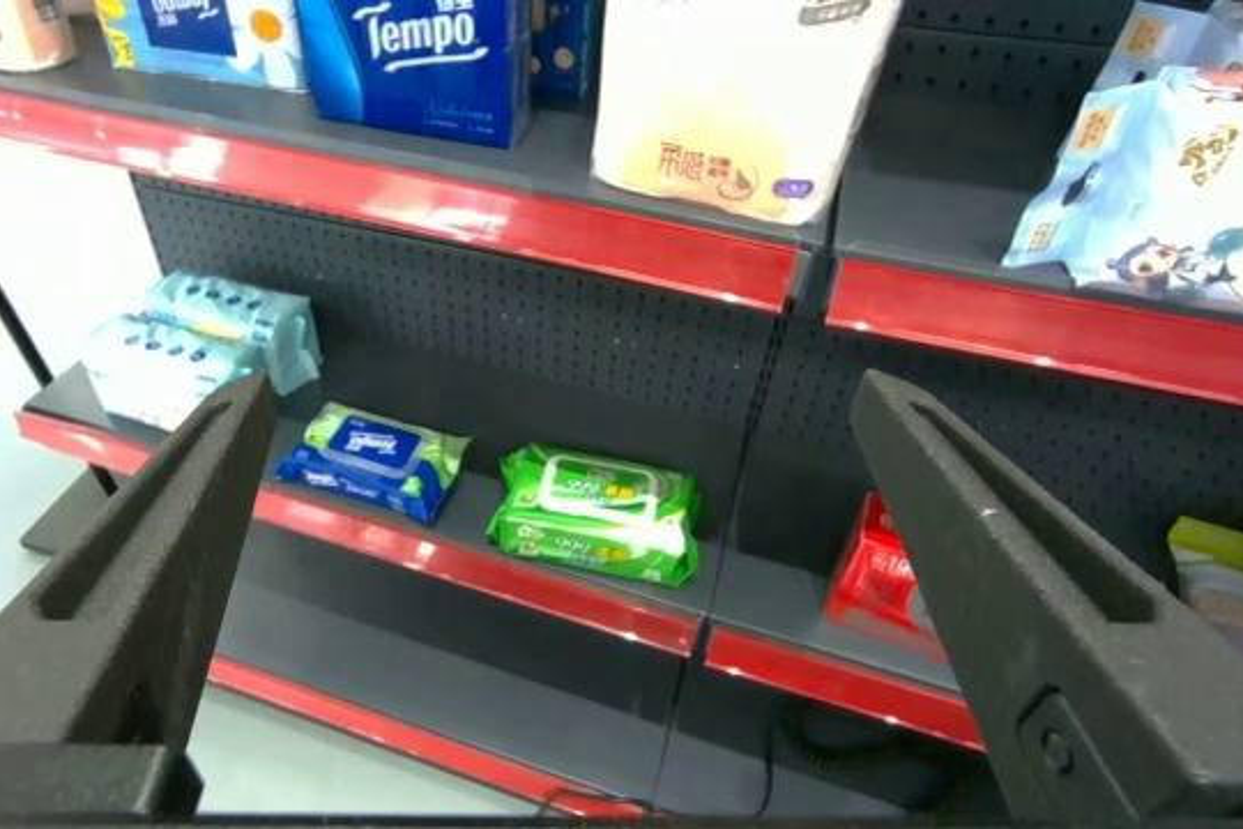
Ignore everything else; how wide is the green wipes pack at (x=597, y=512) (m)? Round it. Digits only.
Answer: 0.11
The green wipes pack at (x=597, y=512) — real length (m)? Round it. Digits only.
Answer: 0.17
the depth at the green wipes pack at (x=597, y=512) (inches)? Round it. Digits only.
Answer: 27
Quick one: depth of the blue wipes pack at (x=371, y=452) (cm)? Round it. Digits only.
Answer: 77
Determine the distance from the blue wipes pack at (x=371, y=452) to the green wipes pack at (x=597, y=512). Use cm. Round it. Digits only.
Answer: 24
